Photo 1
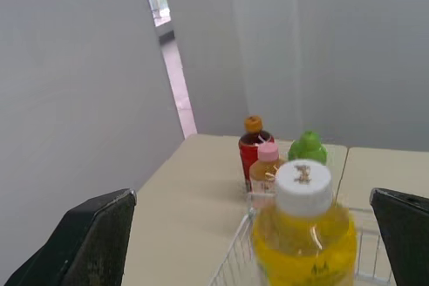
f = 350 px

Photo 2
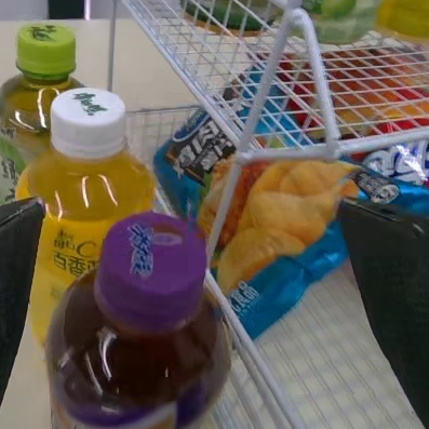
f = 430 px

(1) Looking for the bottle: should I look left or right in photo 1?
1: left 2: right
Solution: 2
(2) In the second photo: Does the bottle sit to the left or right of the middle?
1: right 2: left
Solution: 2
